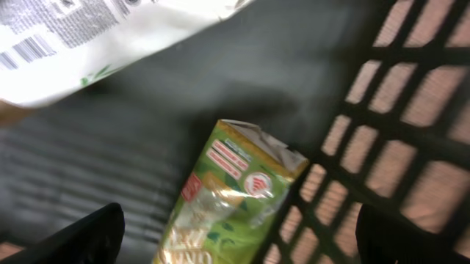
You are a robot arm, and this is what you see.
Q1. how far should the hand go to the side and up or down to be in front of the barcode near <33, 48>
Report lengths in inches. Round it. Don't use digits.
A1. Left by four inches, up by two inches

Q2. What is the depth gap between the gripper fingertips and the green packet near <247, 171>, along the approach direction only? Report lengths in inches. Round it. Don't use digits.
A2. Two inches

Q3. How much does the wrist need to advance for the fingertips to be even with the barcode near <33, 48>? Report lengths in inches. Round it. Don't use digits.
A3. Two inches

